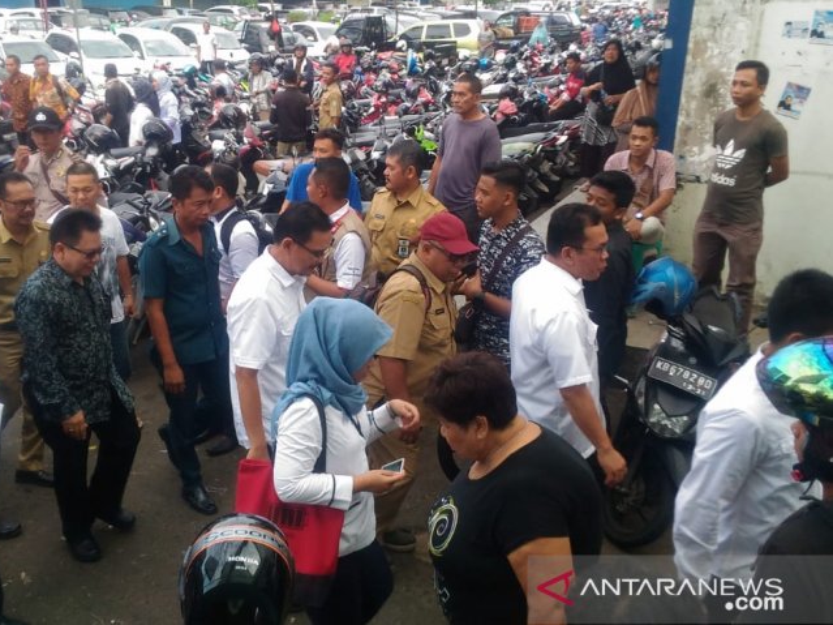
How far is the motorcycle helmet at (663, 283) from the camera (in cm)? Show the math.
Opposite edges: (637, 275), (694, 298)
True span ≈ 28.9 cm
Span in pixels = √((694 - 637)² + (298 - 275)²) = 61 px
Focal length ≈ 810 px
Depth = focal length × true span / span in pixels = 810 × 28.9 / 61 = 383.8 cm
